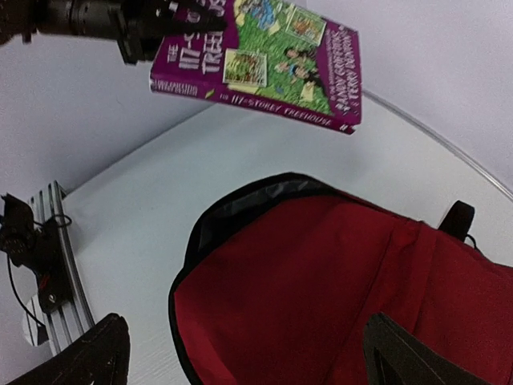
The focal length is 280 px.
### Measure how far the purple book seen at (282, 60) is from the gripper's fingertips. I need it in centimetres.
around 22.5 cm

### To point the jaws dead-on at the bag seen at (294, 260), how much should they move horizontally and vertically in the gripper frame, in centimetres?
right 4.3 cm and down 9.6 cm

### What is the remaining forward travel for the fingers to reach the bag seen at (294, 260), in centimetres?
around 15.4 cm

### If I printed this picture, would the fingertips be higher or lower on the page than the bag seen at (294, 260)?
lower

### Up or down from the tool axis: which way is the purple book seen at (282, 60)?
up

